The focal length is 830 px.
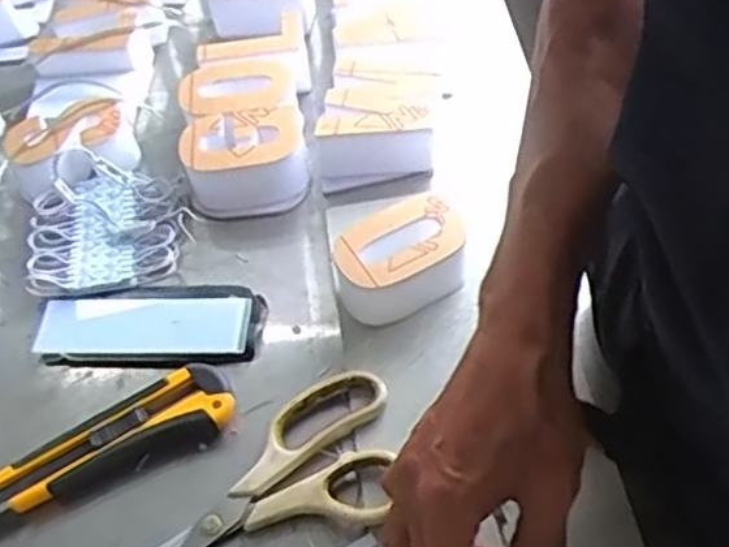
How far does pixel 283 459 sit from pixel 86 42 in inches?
15.28

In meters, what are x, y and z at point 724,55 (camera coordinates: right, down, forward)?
(0.129, -0.078, 0.293)

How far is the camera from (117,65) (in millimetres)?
662

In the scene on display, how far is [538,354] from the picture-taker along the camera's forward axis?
353 mm

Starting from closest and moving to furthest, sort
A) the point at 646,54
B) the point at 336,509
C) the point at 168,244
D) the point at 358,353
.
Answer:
the point at 646,54
the point at 336,509
the point at 358,353
the point at 168,244

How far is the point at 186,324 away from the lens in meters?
0.53

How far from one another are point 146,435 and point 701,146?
335 mm

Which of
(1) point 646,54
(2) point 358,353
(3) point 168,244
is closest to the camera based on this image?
(1) point 646,54

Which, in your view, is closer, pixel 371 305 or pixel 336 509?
pixel 336 509

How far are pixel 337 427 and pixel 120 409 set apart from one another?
0.415ft

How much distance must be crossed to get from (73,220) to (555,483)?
0.39 metres

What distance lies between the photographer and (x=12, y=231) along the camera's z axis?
609 millimetres

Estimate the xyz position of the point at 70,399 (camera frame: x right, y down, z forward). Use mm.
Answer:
(-176, 75, 509)

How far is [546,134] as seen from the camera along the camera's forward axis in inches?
14.65

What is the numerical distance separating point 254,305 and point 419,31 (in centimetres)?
27.6

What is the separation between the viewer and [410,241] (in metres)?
0.51

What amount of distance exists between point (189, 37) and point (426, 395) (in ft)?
1.38

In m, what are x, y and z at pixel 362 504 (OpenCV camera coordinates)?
(-0.001, 0.126, 0.462)

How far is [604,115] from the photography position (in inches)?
14.43

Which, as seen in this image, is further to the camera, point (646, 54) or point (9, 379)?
point (9, 379)

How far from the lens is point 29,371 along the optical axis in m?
0.54

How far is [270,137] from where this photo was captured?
58.4cm
